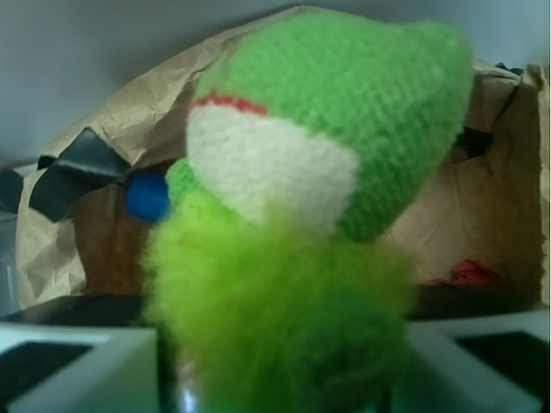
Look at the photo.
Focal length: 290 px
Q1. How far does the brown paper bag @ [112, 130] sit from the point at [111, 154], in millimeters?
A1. 10 millimeters.

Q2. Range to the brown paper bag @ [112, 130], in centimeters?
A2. 11.0 centimeters.

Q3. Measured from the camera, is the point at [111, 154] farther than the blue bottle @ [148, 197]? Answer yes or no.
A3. No.

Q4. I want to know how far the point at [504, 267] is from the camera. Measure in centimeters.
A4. 16.5 centimeters.

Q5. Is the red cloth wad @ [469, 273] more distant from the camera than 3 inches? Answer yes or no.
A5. Yes.

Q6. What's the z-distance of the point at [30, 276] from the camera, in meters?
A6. 0.108 meters.

